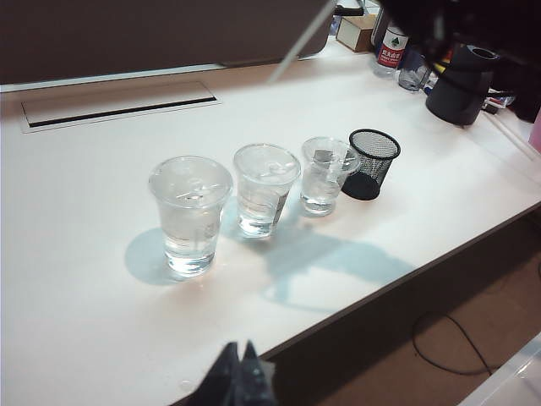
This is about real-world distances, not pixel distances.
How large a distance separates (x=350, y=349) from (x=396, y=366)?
15.6cm

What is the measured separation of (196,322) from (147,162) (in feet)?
1.066

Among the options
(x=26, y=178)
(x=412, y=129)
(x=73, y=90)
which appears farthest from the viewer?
(x=412, y=129)

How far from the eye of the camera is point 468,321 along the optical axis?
1429 millimetres

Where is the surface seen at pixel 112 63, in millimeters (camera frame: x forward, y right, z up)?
(829, -354, 303)

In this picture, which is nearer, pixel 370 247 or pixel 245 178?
pixel 245 178

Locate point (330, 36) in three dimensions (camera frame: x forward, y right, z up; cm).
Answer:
(130.8, 17.8, 56.8)

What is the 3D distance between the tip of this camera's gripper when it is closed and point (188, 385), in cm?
37.6

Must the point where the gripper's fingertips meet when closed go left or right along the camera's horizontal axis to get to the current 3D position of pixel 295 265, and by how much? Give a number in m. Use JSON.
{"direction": "right", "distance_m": 0.036}

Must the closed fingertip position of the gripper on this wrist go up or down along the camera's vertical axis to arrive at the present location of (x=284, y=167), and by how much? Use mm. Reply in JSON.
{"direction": "up", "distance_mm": 89}

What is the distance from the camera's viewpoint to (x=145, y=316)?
0.472 m

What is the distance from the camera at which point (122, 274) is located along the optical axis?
50.8 centimetres

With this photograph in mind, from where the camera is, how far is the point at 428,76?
1.097 metres

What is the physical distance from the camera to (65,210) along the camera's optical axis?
0.570 m

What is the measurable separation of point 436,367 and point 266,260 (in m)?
0.998

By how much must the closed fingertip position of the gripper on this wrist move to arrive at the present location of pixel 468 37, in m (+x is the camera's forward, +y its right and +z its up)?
(0.245, 0.177, 0.184)

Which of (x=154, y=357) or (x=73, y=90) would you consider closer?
(x=154, y=357)

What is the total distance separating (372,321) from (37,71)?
1211 mm

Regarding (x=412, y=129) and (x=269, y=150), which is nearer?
(x=269, y=150)

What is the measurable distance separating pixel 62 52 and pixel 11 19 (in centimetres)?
10.1

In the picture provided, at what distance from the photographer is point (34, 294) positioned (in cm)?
46.7

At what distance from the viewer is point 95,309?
0.468 m

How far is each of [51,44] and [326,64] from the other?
0.706 meters

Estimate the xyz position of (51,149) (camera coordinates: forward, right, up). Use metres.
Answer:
(0.661, -0.388, 0.094)

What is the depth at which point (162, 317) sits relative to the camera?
47.4 centimetres

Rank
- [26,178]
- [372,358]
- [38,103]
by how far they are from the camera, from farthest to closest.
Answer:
1. [372,358]
2. [38,103]
3. [26,178]

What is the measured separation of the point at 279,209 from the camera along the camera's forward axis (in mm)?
563
